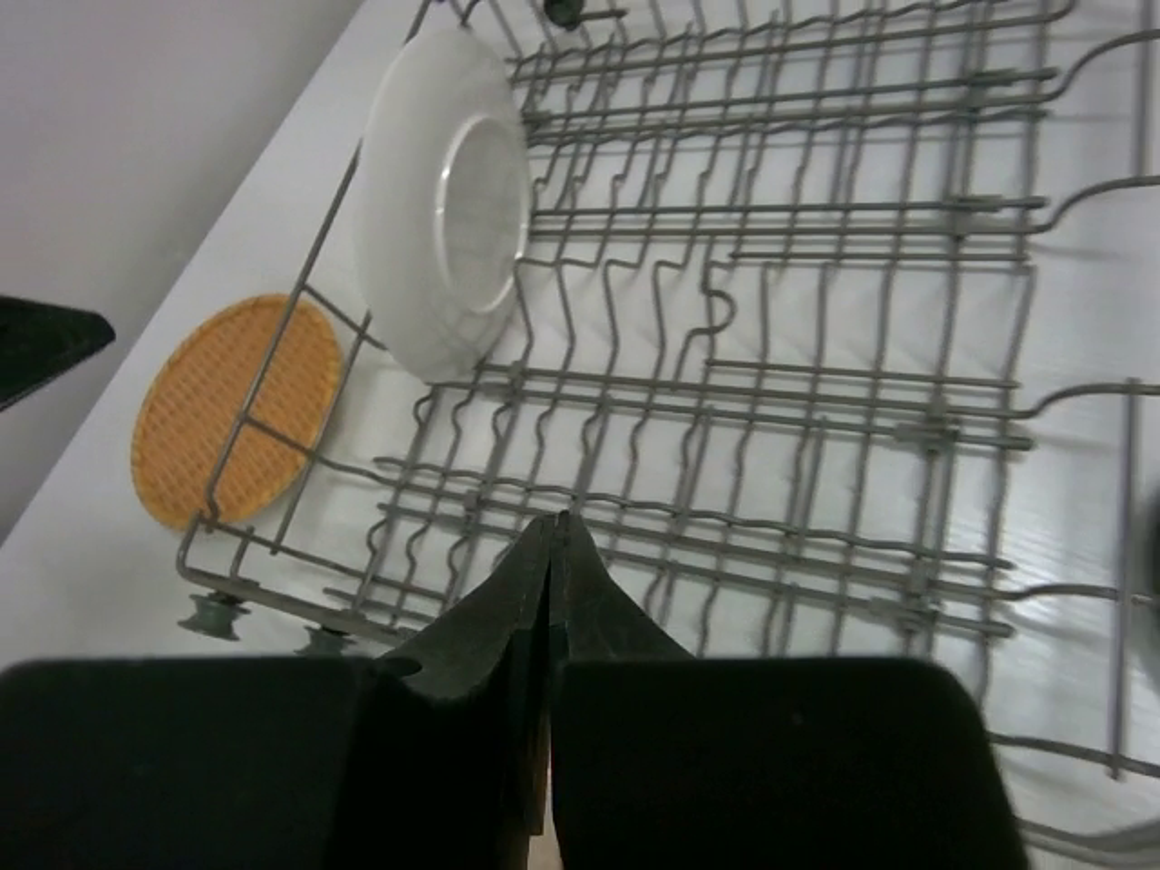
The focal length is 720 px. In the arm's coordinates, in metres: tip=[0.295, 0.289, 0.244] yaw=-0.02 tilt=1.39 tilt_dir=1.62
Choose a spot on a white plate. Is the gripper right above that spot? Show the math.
White plate: pixel (444, 182)
Going straight down, the gripper lands at: (742, 693)
Gap right in the image: about -0.086 m
Gap up in the image: about 0.209 m
Image right, in the arm's axes = (cos(yaw), sin(yaw)) = (cos(-0.02), sin(-0.02)) = (1.000, -0.020)
Image up, in the arm's axes = (-sin(yaw), cos(yaw)) = (0.020, 1.000)
Move = gap right * image right + gap up * image up = -0.086 * (1.000, -0.020) + 0.209 * (0.020, 1.000) = (-0.082, 0.211) m
Target = tip + move = (0.295, 0.289) + (-0.082, 0.211) = (0.213, 0.500) m
Distance to move = sqrt((-0.082)^2 + 0.211^2) = 0.226 m
Lined up (within 0.02 m)? 0.226 >= 0.02, so no
